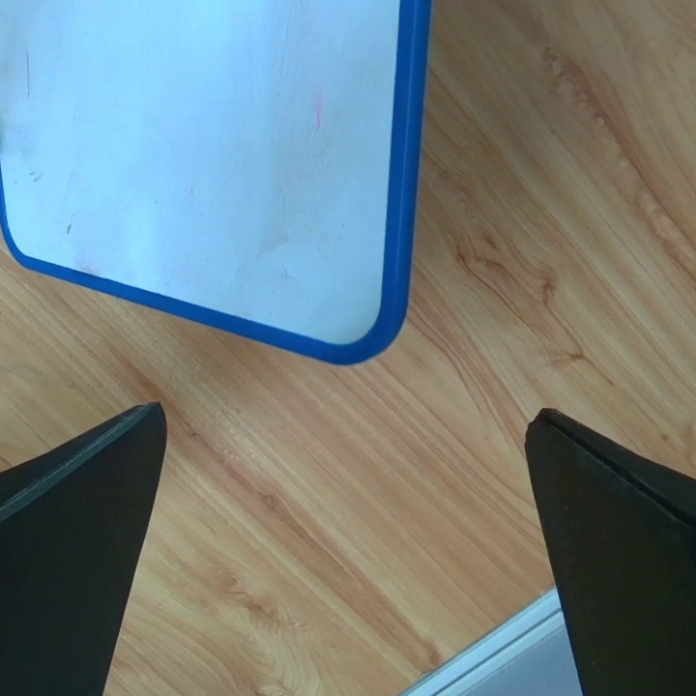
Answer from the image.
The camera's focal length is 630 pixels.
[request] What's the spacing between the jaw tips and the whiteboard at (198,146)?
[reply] 0.100 m
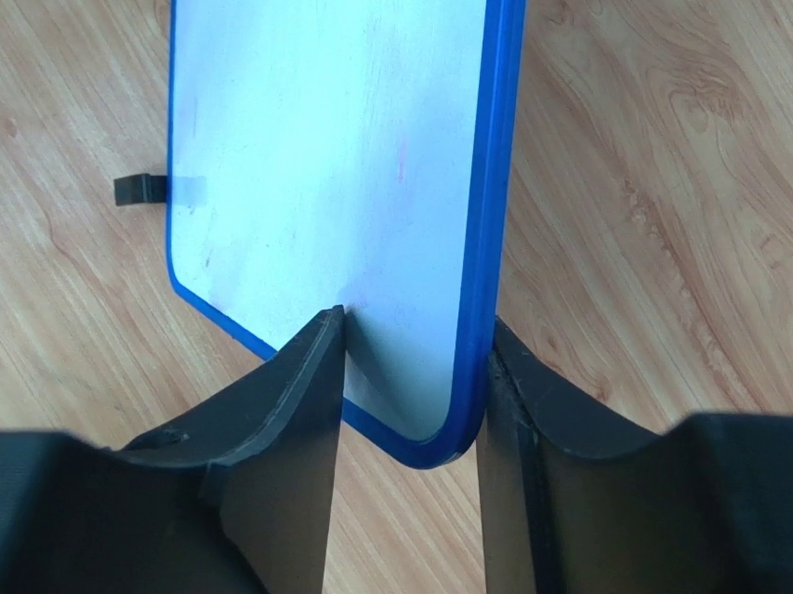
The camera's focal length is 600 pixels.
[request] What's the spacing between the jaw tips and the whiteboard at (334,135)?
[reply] 0.051 m
